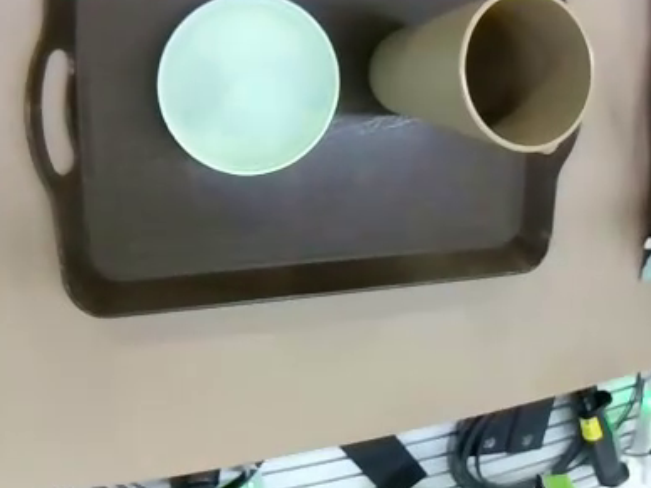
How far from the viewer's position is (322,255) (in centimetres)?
46.9

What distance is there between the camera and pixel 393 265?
478 mm

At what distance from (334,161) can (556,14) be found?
0.661 ft

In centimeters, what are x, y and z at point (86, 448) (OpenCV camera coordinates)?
(-19.9, 16.6, 45.6)

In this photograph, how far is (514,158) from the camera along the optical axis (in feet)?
1.625

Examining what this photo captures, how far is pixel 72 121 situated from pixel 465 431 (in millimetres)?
589

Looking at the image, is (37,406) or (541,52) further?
(37,406)

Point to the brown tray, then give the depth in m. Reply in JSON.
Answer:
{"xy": [306, 235], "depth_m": 0.461}

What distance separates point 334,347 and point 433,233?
0.124 m

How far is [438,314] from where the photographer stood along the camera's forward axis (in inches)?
20.37

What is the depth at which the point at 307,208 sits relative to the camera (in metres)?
0.456

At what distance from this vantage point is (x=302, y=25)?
374mm

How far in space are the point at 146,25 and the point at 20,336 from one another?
245mm

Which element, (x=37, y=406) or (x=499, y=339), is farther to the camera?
(x=499, y=339)

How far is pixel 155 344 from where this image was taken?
452 millimetres

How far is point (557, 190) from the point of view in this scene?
1.709ft

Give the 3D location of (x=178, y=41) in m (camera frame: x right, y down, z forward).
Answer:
(-0.091, -0.126, 0.356)

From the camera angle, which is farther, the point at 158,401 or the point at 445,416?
the point at 445,416
